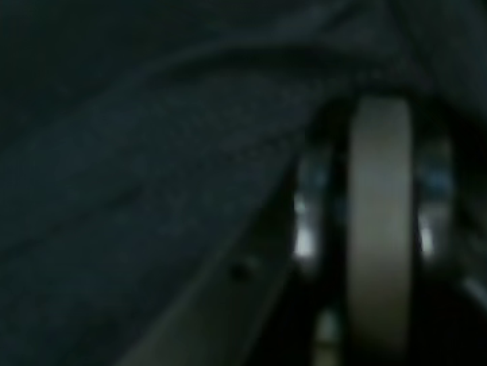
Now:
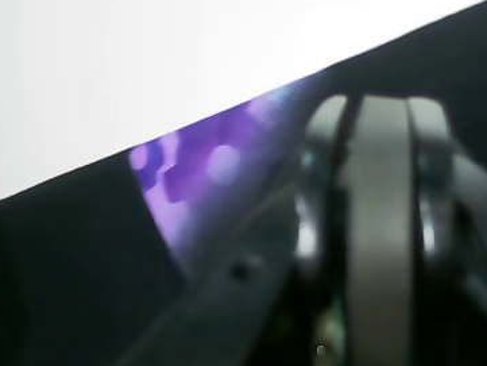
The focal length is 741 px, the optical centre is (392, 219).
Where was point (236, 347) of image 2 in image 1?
on the gripper
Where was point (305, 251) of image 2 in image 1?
on the gripper
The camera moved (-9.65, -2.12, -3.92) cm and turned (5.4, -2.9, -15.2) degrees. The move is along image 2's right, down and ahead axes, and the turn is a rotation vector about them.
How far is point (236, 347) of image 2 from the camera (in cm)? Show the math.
Same point in image 1: it moves with the camera, so can't triangulate
Depth ≈ 7.4 cm
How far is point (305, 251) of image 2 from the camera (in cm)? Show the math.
Same point in image 1: it moves with the camera, so can't triangulate
Depth ≈ 9.1 cm
